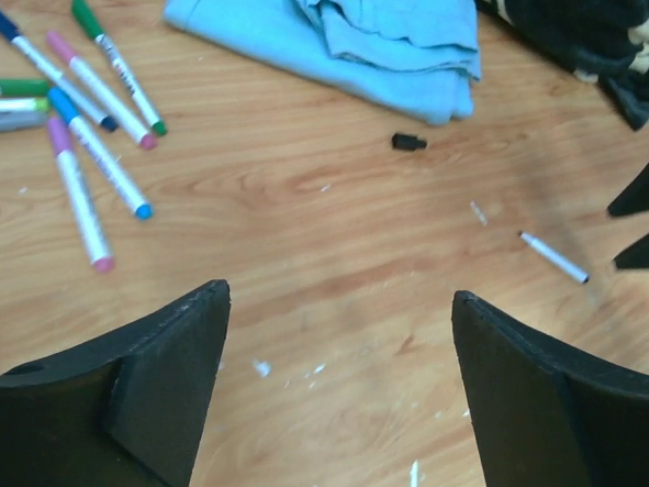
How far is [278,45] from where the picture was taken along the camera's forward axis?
0.389m

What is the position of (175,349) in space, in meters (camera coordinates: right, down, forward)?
(-0.036, 0.025, 0.104)

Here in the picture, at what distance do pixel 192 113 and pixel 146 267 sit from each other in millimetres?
139

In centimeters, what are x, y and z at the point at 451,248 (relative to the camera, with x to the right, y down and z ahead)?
(11.7, 0.5, 38.9)

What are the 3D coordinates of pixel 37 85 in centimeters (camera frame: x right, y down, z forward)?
(-21.3, -11.8, 32.5)

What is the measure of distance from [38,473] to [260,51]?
386 millimetres

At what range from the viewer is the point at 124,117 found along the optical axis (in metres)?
0.335

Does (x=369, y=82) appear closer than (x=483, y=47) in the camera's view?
Yes

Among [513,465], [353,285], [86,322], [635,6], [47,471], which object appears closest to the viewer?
[47,471]

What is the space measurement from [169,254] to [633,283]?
18.21 inches

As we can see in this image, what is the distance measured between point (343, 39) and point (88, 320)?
31.5cm

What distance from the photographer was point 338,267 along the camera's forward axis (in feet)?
1.150

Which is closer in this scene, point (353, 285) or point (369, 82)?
point (353, 285)

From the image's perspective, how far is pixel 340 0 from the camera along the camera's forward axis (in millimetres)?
405

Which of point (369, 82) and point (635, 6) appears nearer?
point (369, 82)

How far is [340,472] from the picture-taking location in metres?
0.294

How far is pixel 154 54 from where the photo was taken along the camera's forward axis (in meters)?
0.375

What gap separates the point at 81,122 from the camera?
0.323m

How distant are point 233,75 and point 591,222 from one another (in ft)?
1.326

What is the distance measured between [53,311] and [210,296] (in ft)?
0.681

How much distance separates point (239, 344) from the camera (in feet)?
1.006

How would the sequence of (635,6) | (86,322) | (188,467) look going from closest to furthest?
(188,467), (86,322), (635,6)

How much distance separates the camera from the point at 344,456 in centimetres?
29.8
